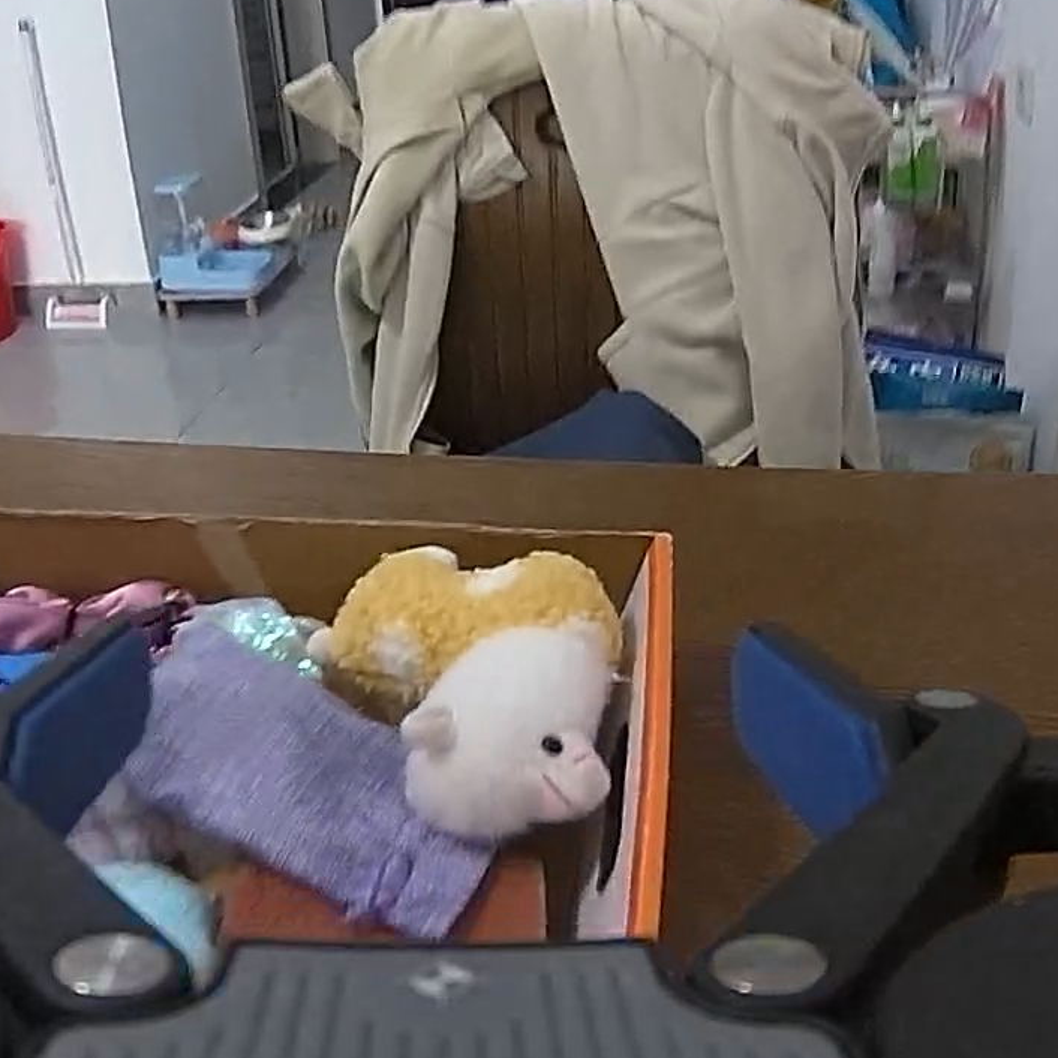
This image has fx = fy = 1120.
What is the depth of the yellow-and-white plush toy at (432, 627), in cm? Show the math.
Actual size ≈ 10.8 cm
Opposite edges: (310, 655), (603, 588)
Apparent size = √((603 − 310)² + (655 − 588)²) = 301 px
Depth = focal length × actual size ÷ apparent size = 1120 × 10.8 ÷ 301 = 40.2 cm
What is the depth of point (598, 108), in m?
1.025
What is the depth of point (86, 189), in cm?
286.2
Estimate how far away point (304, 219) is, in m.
3.372
